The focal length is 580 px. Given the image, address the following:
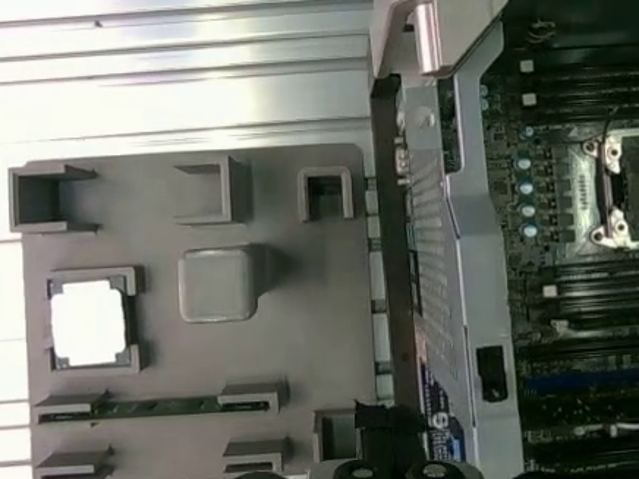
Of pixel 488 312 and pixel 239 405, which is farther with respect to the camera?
pixel 239 405

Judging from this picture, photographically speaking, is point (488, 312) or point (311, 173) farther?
point (311, 173)

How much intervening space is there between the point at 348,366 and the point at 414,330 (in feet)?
0.16

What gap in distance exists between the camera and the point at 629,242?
0.35 m

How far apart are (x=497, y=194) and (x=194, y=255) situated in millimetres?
203

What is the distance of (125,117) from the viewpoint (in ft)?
1.24

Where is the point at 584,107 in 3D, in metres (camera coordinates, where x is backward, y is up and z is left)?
(-0.350, 0.082, -0.165)

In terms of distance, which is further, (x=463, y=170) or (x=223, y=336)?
(x=223, y=336)

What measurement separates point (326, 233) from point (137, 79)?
15.9cm

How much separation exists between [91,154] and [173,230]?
0.07m

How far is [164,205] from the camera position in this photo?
372 mm

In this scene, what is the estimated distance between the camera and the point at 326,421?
0.36m

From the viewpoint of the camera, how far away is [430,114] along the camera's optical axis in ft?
0.73

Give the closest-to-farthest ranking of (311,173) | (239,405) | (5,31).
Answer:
1. (311,173)
2. (239,405)
3. (5,31)

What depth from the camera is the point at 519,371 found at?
0.35 m

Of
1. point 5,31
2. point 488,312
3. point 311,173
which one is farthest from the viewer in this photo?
point 5,31

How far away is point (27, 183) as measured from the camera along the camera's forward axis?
1.132 feet

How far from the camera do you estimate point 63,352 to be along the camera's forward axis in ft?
1.19

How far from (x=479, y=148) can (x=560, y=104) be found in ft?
0.54

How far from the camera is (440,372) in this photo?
27.3cm

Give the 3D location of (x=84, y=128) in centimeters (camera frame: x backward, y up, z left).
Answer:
(-38.0, 7.2, 15.2)

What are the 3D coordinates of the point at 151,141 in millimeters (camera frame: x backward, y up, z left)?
(-379, 64, 108)

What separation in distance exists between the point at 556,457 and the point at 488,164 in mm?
184
